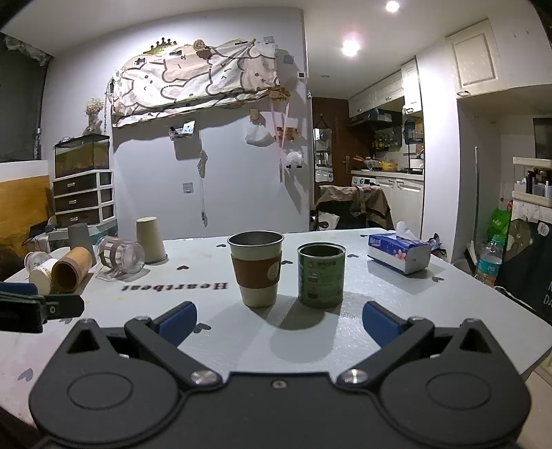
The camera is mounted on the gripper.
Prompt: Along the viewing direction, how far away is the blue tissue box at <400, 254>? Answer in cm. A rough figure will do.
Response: 45 cm

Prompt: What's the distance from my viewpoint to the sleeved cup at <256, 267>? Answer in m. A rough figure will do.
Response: 0.35 m

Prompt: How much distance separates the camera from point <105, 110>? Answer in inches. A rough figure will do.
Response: 43 in

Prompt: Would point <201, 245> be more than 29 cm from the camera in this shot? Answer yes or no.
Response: Yes

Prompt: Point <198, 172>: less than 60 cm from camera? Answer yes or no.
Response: No

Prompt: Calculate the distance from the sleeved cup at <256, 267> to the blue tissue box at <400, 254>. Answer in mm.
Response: 280 mm

